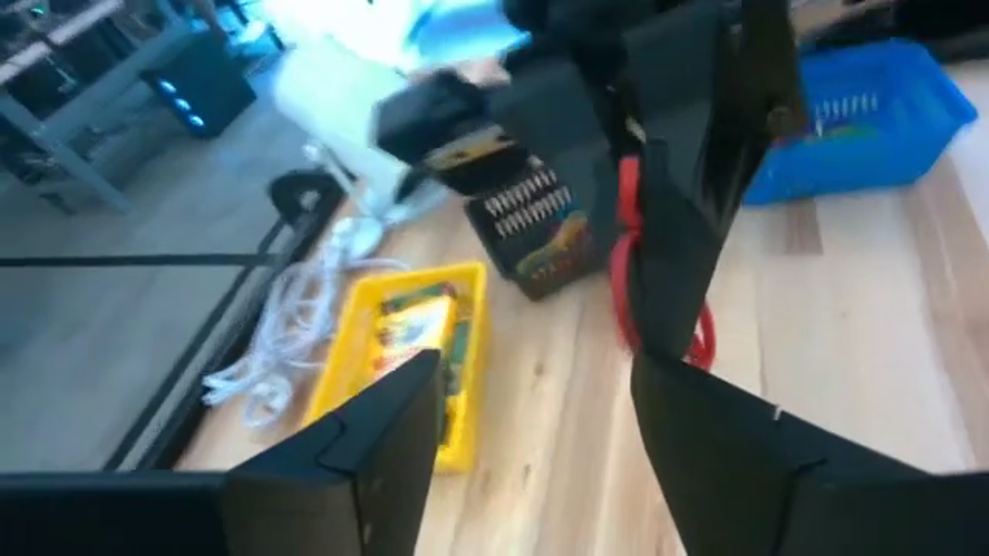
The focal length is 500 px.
The end effector reaches the yellow tray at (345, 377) with its fingertips after moving 0.123 m to the left, 0.135 m down and 0.224 m forward.
